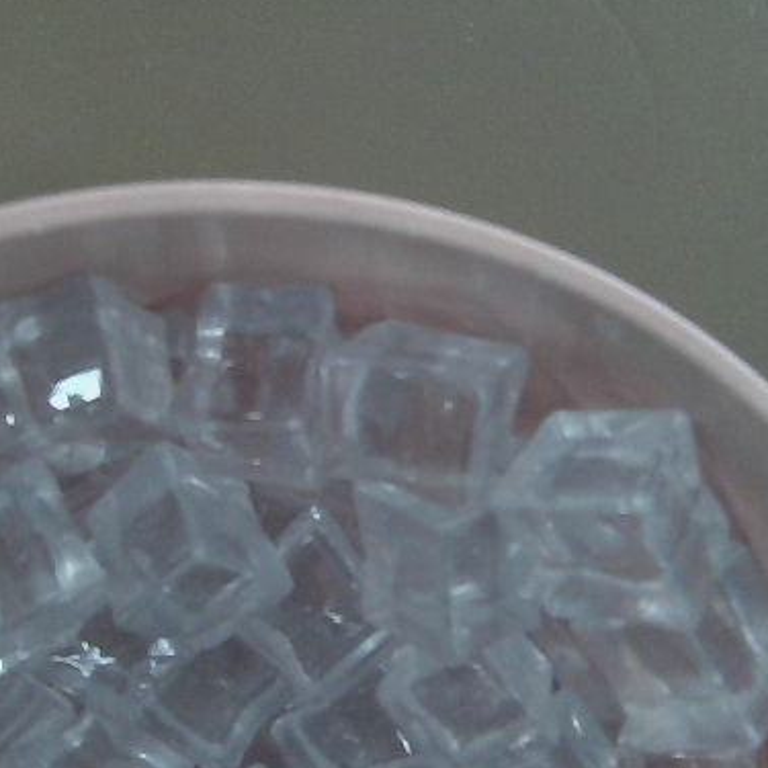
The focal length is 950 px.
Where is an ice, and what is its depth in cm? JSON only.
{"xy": [193, 541], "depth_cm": 14.3}
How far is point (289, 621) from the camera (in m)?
0.15
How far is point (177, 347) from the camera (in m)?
0.14
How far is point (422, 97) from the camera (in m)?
0.21
